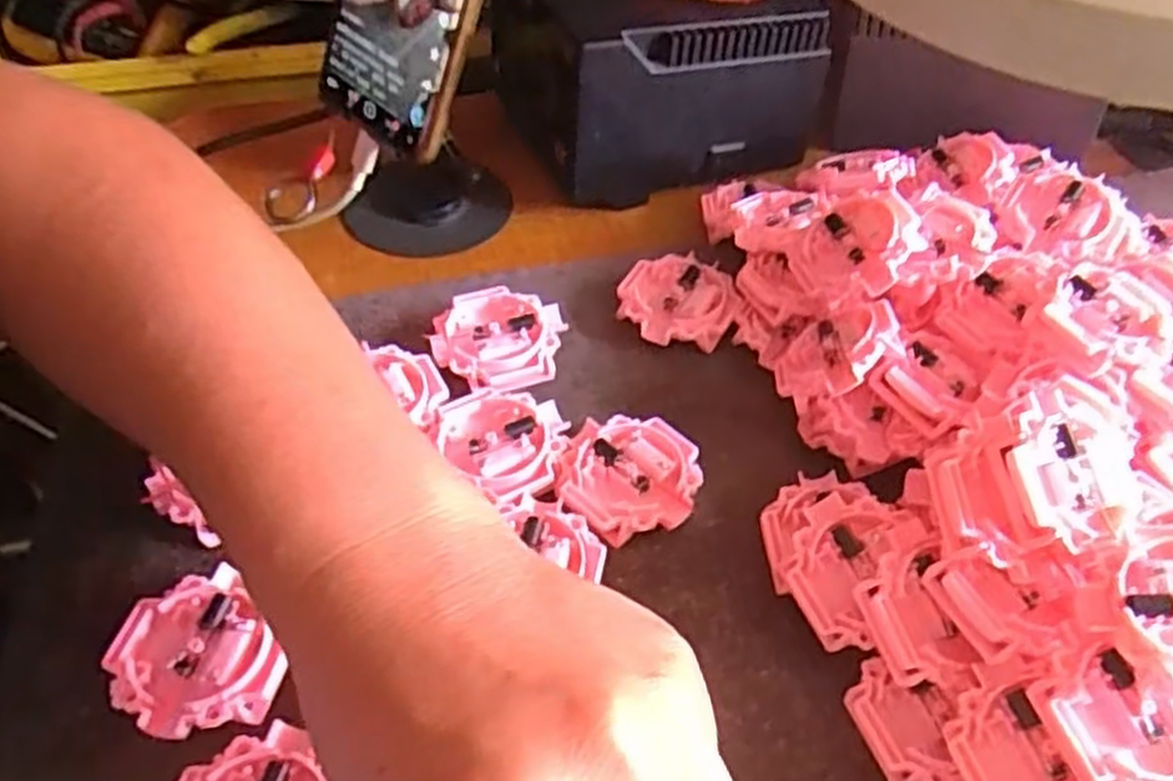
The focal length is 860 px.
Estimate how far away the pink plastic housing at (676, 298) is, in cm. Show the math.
Endpoints: (616, 302), (737, 302)
True span: about 5.6 cm
Span in the image = 737 - 616 = 121 px
Depth = focal length * true span / span in the image = 860 * 5.6 / 121 = 39.8 cm
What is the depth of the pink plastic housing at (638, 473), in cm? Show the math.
Endpoints: (554, 481), (703, 481)
True span: about 5.8 cm
Span in the image = 703 - 554 = 149 px
Depth = focal length * true span / span in the image = 860 * 5.8 / 149 = 33.5 cm
